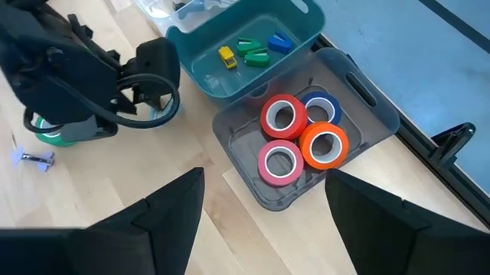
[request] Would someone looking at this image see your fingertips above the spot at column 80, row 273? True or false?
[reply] True.
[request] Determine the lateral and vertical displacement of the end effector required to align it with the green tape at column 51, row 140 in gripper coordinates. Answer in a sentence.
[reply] Aligning the claw with the green tape at column 51, row 140 in the gripper's own frame takes 30.1 cm left and 8.0 cm down.
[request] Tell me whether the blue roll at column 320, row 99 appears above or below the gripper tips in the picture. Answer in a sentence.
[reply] The blue roll at column 320, row 99 appears above the gripper tips in the picture.
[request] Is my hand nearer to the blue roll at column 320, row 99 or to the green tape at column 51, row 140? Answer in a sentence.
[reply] If you compare the blue roll at column 320, row 99 and the green tape at column 51, row 140, the one nearest the gripper jaws is the blue roll.
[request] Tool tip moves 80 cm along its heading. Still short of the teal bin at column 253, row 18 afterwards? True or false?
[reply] False.
